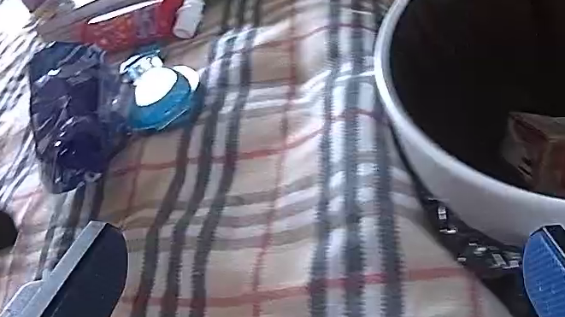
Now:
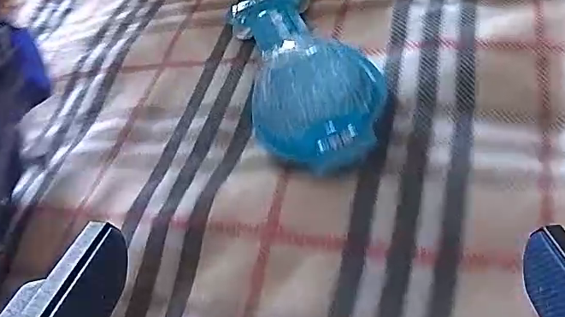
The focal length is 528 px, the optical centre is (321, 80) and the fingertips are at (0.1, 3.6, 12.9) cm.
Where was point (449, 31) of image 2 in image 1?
[239, 45]
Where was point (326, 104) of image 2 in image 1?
[162, 96]
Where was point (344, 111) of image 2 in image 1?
[168, 96]
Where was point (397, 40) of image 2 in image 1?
[210, 58]
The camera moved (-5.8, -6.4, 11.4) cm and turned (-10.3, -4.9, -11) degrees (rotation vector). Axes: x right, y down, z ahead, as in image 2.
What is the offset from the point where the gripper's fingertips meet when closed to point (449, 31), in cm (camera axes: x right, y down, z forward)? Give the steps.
In image 1: (239, 45)
Lens distortion: small
Corrected for the turn = (239, 45) rotated by (10.3, 4.9, 11) degrees = (300, -62)
Disparity in x = 300 - 449 = -149 px
Pixels from centre = 300 - 321 = -21 px
Depth = (focal length * move right - pixels from centre * move ahead) / disparity = (528 * (-5.8) - (-21) * 11.4) / (-149) = (-3062.4 - (-239.4)) / (-149) = -2823 / (-149) = 18.9 cm
Right of the camera = (x - centre x) * depth / focal length = (449 - 321) * 18.9 / 528 = 4.6 cm
Down from the camera = (y - centre y) * depth / focal length = (31 - 80) * 18.9 / 528 = -1.8 cm
From the fingertips = (right, down, depth) - fingertips = (4.6, -1.8, 18.9) - (0.1, 3.6, 12.9) = (4.5, -5.4, 6.0) cm
Between the fingers? no
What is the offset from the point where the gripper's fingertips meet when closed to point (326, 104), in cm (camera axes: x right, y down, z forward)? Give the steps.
In image 1: (162, 96)
Lens distortion: small
Corrected for the turn = (162, 96) rotated by (10.3, 4.9, 11) degrees = (217, -25)
Disparity in y = -25 - 104 = -129 px
Pixels from centre = -25 - 80 = -105 px
Depth = (focal length * move down - pixels from centre * move ahead) / disparity = (528 * (-6.4) - (-105) * 11.4) / (-129) = (-3379.2 - (-1197)) / (-129) = -2182.2 / (-129) = 16.9 cm
Right of the camera = (x - centre x) * depth / focal length = (326 - 321) * 16.9 / 528 = 0.2 cm
Down from the camera = (y - centre y) * depth / focal length = (104 - 80) * 16.9 / 528 = 0.8 cm
From the fingertips = (right, down, depth) - fingertips = (0.2, 0.8, 16.9) - (0.1, 3.6, 12.9) = (0.1, -2.8, 4.0) cm
Between the fingers? no
